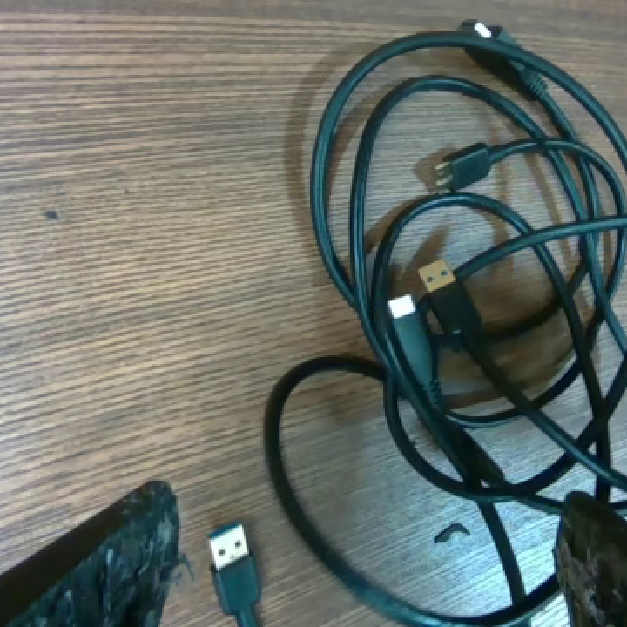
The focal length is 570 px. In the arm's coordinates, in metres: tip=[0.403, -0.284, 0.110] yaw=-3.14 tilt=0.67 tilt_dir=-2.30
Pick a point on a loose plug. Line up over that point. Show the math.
Loose plug: pixel (232, 561)
Where the gripper would land: (213, 413)
Gap right in the image ≈ 0.007 m
Gap up in the image ≈ -0.053 m
Image right, in the arm's axes = (cos(yaw), sin(yaw)) = (cos(-3.14), sin(-3.14)) = (-1.000, -0.002)
Image up, in the arm's axes = (-sin(yaw), cos(yaw)) = (0.002, -1.000)
Move = gap right × image right + gap up × image up = 0.007 × (-1.000, -0.002) + (-0.053) × (0.002, -1.000) = (-0.007, 0.053) m
Goal = tip + move = (0.403, -0.284) + (-0.007, 0.053) = (0.396, -0.231) m
Length of the move = √((-0.007)² + 0.053²) = 0.053 m
Lined up to begin with (within 0.02 m)? 0.053 ≥ 0.02, so no
